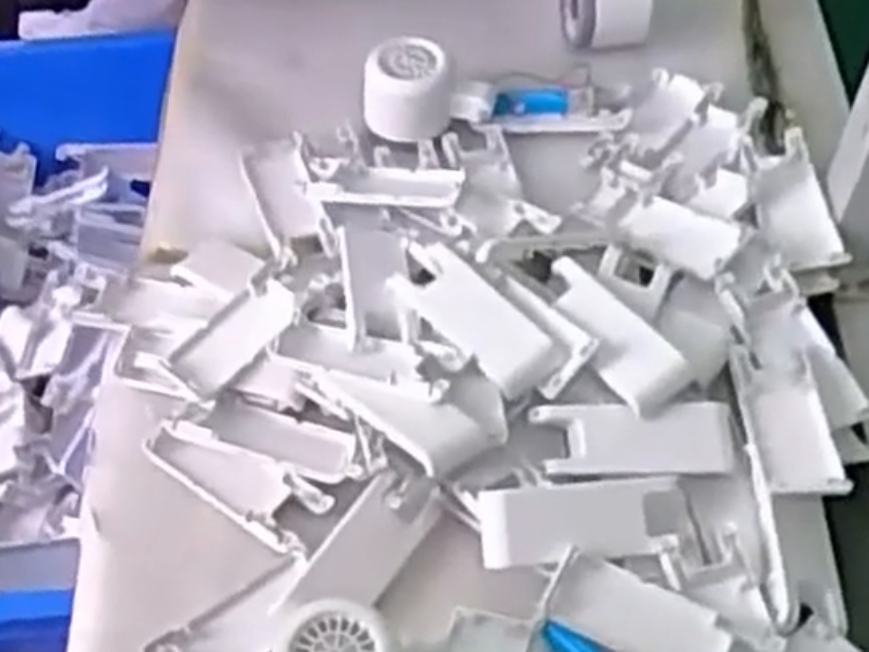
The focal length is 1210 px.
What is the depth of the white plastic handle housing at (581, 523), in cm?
59.6
